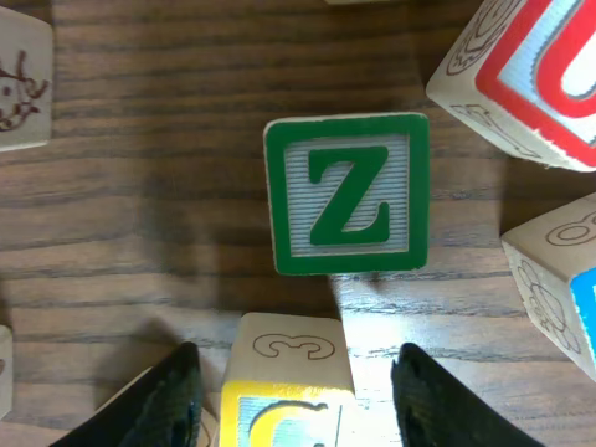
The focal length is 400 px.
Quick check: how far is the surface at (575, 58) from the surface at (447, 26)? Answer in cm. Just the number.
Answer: 3.5
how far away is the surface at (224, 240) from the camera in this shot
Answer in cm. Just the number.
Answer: 11.0
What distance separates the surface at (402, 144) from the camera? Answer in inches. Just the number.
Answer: 2.9
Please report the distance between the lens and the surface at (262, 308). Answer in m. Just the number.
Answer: 0.115
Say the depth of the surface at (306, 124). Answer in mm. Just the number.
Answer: 72
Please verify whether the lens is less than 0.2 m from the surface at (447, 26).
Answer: Yes.
